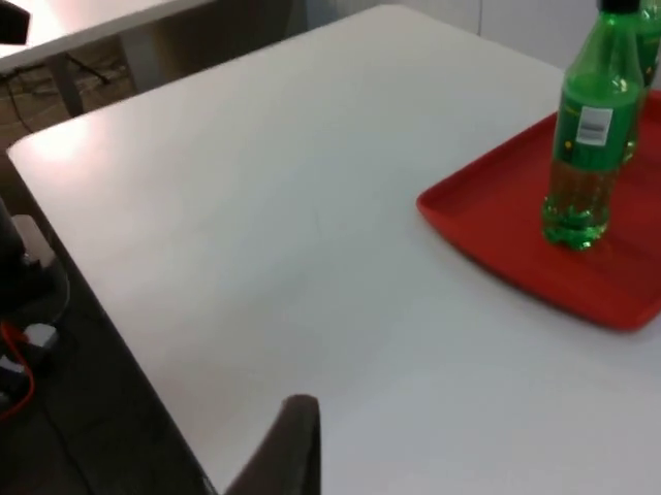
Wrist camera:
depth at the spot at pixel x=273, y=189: 735 mm.
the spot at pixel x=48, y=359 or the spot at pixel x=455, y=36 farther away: The spot at pixel x=48, y=359.
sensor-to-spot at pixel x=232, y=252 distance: 657 mm.
